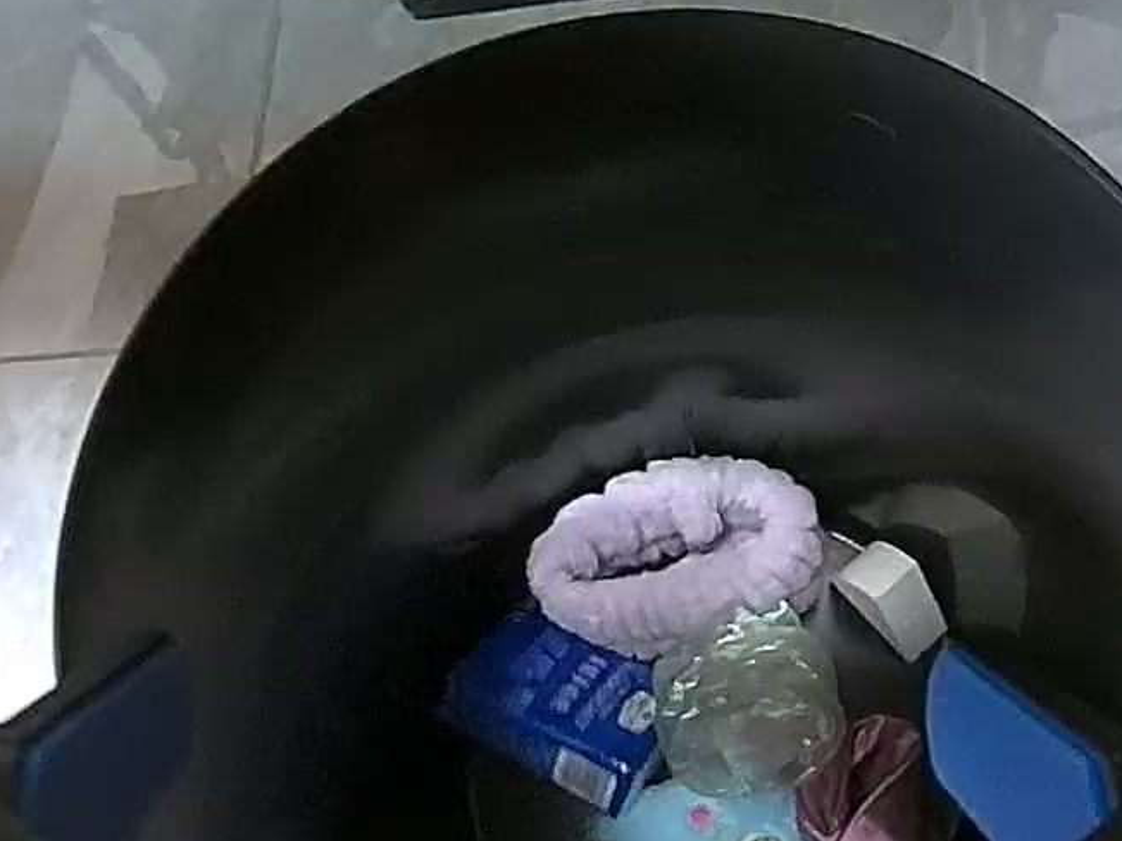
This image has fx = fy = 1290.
Q: If this image were a map with north pointing up, which of the lilac scrunchie or the pale blue toy would lie further north?
A: The lilac scrunchie
Q: If the image is read out row by row starting from the top, is the lilac scrunchie reached before the pale blue toy?
A: Yes
